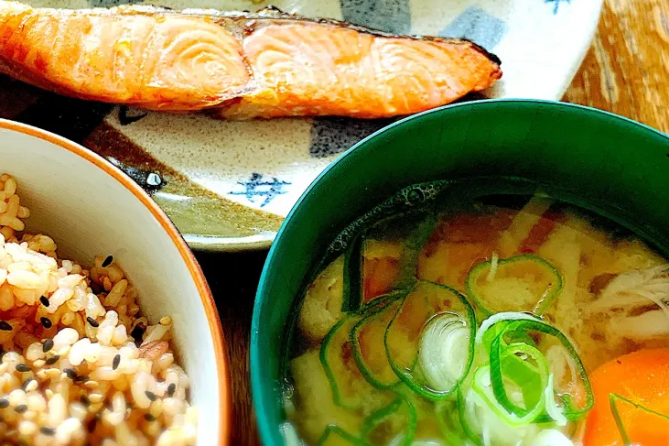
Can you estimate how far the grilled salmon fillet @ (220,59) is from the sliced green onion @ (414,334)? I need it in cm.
Just about 10 cm.
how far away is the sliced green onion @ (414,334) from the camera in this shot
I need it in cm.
Estimated at 26 cm.
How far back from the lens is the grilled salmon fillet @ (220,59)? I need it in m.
Somewhere near 0.32 m.
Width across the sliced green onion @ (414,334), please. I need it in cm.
Approximately 2 cm.
